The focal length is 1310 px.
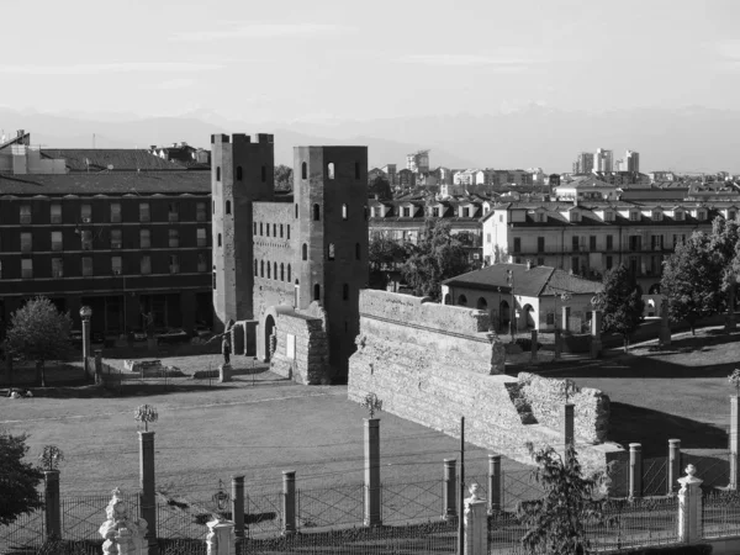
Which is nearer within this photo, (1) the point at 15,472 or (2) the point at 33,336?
(1) the point at 15,472

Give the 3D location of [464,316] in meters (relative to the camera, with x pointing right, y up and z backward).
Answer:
(3.66, -1.51, -50.91)

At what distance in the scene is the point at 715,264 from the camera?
249 ft

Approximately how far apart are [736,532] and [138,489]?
60.1ft

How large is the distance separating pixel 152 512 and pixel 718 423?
25.0 meters

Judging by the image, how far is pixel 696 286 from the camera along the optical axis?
246 feet

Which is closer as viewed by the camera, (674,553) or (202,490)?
(674,553)

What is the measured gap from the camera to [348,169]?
68562 millimetres

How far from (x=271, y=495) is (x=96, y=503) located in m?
5.17

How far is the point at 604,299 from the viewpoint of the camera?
72875 mm

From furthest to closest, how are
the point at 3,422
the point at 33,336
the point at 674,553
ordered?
the point at 33,336 > the point at 3,422 > the point at 674,553

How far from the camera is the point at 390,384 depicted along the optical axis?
56.4 m

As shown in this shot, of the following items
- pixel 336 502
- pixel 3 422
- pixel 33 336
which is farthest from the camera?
pixel 33 336

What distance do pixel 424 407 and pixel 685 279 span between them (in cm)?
2759

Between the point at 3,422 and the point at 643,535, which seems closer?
the point at 643,535

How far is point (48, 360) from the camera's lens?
221 feet

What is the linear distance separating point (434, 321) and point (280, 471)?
1197 cm

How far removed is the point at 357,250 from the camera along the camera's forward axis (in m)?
69.0

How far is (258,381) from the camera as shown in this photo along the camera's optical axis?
66062 mm

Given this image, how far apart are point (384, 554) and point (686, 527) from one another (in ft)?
25.6

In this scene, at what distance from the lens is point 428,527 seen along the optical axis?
3534 cm

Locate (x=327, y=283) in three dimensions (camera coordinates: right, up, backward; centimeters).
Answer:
(-222, -29, -6856)

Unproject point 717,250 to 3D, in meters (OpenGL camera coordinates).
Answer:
(20.79, 1.59, -78.56)
